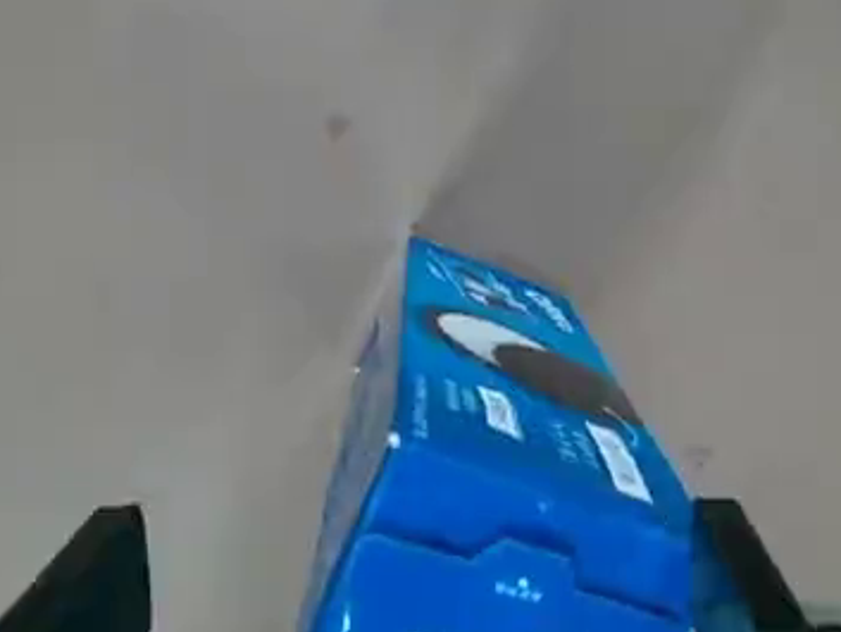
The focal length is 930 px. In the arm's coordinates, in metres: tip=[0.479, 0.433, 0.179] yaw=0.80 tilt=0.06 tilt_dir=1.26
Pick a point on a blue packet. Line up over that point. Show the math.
Blue packet: pixel (496, 504)
Spot straight below the gripper: (426, 508)
Offset right in the image ~ 0.011 m
Offset up in the image ~ 0.003 m
Image right, in the arm's axes = (cos(yaw), sin(yaw)) = (cos(0.80), sin(0.80)) = (0.697, 0.717)
Image up, in the arm's axes = (-sin(yaw), cos(yaw)) = (-0.717, 0.697)
Move = offset right * image right + offset up * image up = 0.011 * (0.697, 0.717) + 0.003 * (-0.717, 0.697) = (0.006, 0.010) m
Goal = tip + move = (0.479, 0.433) + (0.006, 0.010) = (0.485, 0.443) m
Distance to move = sqrt(0.006**2 + 0.010**2) = 0.012 m
Already lined up (within 0.02 m)? 0.012 < 0.02, so yes
